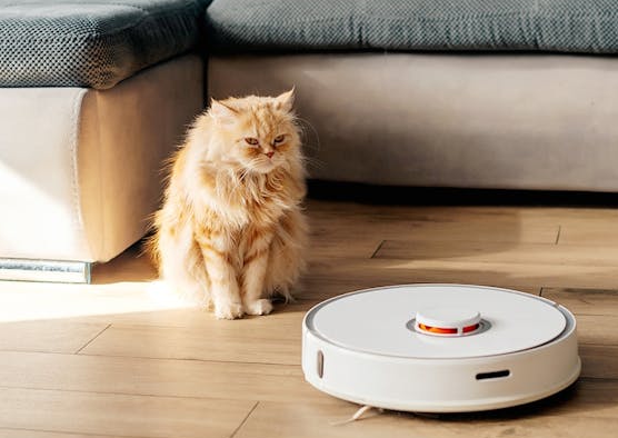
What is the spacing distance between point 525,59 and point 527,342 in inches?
46.2

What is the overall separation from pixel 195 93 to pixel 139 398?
1.23 m

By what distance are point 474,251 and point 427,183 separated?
36 centimetres

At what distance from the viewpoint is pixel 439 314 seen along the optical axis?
1557 mm

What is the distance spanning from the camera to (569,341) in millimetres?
1527

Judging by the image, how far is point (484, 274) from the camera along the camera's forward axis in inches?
85.5

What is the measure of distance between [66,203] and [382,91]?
0.86 m

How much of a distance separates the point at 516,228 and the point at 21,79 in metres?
1.13

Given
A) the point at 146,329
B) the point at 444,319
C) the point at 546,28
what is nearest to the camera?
the point at 444,319

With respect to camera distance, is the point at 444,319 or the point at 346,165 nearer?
the point at 444,319

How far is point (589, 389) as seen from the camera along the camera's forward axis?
1.58m

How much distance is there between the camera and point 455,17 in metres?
2.49

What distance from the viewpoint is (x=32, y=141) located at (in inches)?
81.7

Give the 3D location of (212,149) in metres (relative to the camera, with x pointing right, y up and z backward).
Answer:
(-0.17, 0.12, -1.94)

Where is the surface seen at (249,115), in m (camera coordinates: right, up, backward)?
(-0.10, 0.18, -1.93)

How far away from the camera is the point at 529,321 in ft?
5.22

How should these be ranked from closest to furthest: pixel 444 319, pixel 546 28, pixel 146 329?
pixel 444 319 → pixel 146 329 → pixel 546 28

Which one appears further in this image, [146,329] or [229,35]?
[229,35]

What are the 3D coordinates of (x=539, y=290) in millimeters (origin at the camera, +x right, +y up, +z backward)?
(433, -135, -2053)

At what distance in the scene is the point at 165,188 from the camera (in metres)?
2.45

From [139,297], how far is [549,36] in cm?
109

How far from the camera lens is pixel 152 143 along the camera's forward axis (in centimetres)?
238

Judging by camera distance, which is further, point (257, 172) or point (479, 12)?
point (479, 12)
